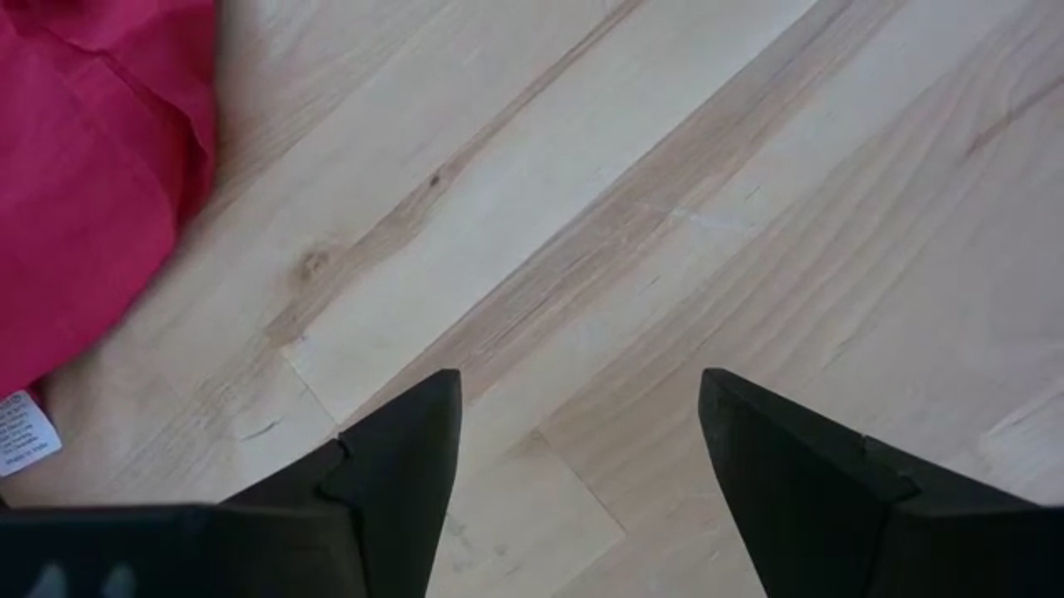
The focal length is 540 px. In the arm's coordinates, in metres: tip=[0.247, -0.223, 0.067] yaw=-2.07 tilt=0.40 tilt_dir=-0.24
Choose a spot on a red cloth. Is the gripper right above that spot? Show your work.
Red cloth: at (105, 58)
Going straight down, the gripper lands at: (590, 367)
Gap right in the picture ≈ -0.165 m
Gap up in the picture ≈ 0.106 m
Picture right, in the arm's axes = (cos(yaw), sin(yaw)) = (cos(-2.07), sin(-2.07)) = (-0.479, -0.878)
Picture up, in the arm's axes = (-sin(yaw), cos(yaw)) = (0.878, -0.479)
Move = gap right × picture right + gap up × picture up = -0.165 × (-0.479, -0.878) + 0.106 × (0.878, -0.479) = (0.172, 0.094) m
New position = tip + move = (0.247, -0.223) + (0.172, 0.094) = (0.419, -0.129) m
Length of the move = √(0.172² + 0.094²) = 0.196 m
Lined up (within 0.02 m)? 0.196 ≥ 0.02, so no
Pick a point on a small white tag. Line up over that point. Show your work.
Small white tag: at (30, 442)
Going straight down, the gripper lands at: (590, 367)
Gap right in the picture ≈ -0.223 m
Gap up in the picture ≈ -0.033 m
Picture right, in the arm's axes = (cos(yaw), sin(yaw)) = (cos(-2.07), sin(-2.07)) = (-0.479, -0.878)
Picture up, in the arm's axes = (-sin(yaw), cos(yaw)) = (0.878, -0.479)
Move = gap right × picture right + gap up × picture up = -0.223 × (-0.479, -0.878) + (-0.033) × (0.878, -0.479) = (0.078, 0.212) m
New position = tip + move = (0.247, -0.223) + (0.078, 0.212) = (0.325, -0.011) m
Length of the move = √(0.078² + 0.212²) = 0.226 m
Lined up before moving (within 0.02 m)? 0.226 ≥ 0.02, so no
